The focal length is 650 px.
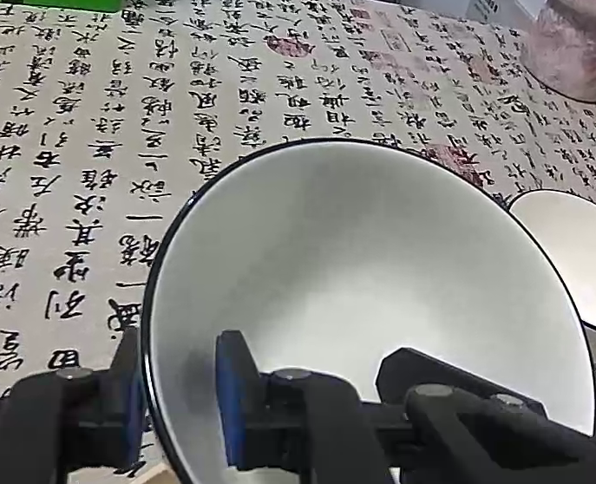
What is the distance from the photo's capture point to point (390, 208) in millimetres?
183

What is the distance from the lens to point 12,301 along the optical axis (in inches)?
12.37

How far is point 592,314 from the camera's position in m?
0.396

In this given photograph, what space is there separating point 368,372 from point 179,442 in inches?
3.22

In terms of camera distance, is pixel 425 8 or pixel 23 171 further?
pixel 425 8

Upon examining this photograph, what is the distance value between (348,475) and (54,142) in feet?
1.282

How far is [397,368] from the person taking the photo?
184 mm

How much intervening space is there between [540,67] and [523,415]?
66.6cm

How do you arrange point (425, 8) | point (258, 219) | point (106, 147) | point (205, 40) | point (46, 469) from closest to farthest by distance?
point (46, 469), point (258, 219), point (106, 147), point (205, 40), point (425, 8)

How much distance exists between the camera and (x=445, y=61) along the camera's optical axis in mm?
657

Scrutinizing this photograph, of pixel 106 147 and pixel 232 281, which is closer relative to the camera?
pixel 232 281

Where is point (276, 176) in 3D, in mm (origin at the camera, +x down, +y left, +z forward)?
(-17, 5, 166)

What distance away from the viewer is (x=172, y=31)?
0.566 meters

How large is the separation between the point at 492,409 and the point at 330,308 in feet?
0.295

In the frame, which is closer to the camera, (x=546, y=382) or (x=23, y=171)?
(x=546, y=382)

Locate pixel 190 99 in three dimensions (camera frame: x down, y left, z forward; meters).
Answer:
(-0.111, 0.083, 0.492)

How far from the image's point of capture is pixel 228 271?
161mm

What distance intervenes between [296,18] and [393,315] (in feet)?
1.725

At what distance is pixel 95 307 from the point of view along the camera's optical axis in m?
0.329

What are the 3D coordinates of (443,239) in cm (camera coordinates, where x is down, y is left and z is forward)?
(0.0, -4.2, 18.5)

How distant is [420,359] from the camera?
0.180 m

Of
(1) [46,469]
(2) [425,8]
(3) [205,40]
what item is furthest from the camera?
(2) [425,8]

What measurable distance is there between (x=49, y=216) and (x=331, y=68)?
317mm
